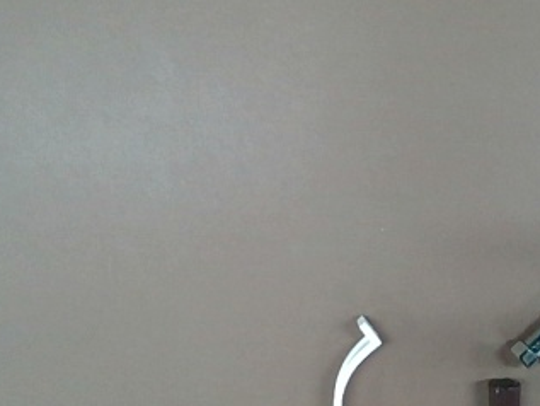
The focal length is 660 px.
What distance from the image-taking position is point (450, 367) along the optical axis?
1.960ft

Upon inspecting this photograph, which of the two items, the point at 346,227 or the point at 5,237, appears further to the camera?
the point at 5,237

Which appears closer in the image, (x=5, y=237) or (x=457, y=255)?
(x=457, y=255)

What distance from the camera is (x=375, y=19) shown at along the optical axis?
595 mm

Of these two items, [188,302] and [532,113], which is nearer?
[532,113]

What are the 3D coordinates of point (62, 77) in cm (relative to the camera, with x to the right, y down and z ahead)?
(-18.7, -11.3, 63.5)

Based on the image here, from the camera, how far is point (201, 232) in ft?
2.047

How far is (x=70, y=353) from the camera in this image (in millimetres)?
645

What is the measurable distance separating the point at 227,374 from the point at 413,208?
234mm

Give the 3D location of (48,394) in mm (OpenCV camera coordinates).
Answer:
(-211, 185, 650)

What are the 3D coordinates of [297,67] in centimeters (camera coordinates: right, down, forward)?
(2.6, -12.1, 60.6)

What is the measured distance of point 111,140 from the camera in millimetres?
632

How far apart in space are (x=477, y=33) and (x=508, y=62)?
38 millimetres

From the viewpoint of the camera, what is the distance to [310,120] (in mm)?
606

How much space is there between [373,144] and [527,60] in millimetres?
156

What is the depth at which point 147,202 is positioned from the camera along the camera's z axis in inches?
24.79

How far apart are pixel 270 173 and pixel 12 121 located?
9.52 inches

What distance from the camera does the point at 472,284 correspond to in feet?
1.942

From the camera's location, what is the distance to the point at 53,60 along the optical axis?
0.636 meters

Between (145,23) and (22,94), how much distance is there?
131 mm

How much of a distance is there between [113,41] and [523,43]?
370 millimetres
